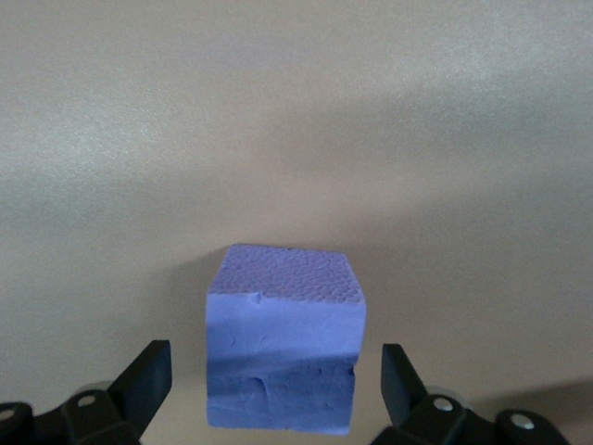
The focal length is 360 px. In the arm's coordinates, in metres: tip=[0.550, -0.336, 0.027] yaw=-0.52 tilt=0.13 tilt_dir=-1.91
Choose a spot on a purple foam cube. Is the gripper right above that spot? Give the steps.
Purple foam cube: pixel (285, 338)
Where the gripper would land: (276, 362)
Error right in the picture ≈ 0.005 m
Error up in the picture ≈ 0.025 m
Picture right, in the arm's axes = (cos(yaw), sin(yaw)) = (cos(-0.52), sin(-0.52)) = (0.868, -0.497)
Picture up, in the arm's axes = (-sin(yaw), cos(yaw)) = (0.497, 0.868)
Move = error right × picture right + error up × picture up = 0.005 × (0.868, -0.497) + 0.025 × (0.497, 0.868) = (0.017, 0.019) m
New position = tip + move = (0.550, -0.336) + (0.017, 0.019) = (0.567, -0.317) m
Length of the move = √(0.017² + 0.019²) = 0.025 m
Lined up (within 0.02 m)? 0.025 ≥ 0.02, so no
